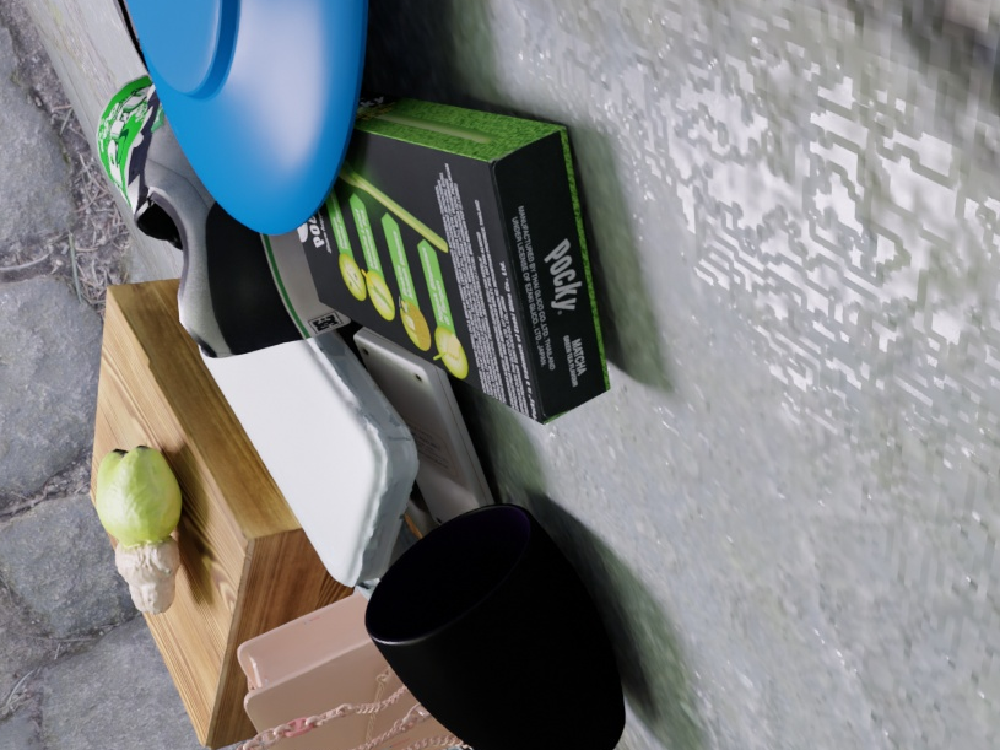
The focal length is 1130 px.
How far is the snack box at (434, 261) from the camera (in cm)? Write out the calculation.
Opposite edges: (532, 119), (532, 420)
Real size ~ 9.8 cm
Size in pixels = 420 - 119 = 301 px
Depth = focal length * real size / size in pixels = 1130 * 9.8 / 301 = 36.8 cm
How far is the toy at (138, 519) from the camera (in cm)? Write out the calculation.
Opposite edges: (113, 449), (169, 608)
Real size ~ 11.4 cm
Size in pixels = sqrt((169 - 113)**2 + (608 - 449)**2) = 169 px
Depth = focal length * real size / size in pixels = 1130 * 11.4 / 169 = 76.2 cm
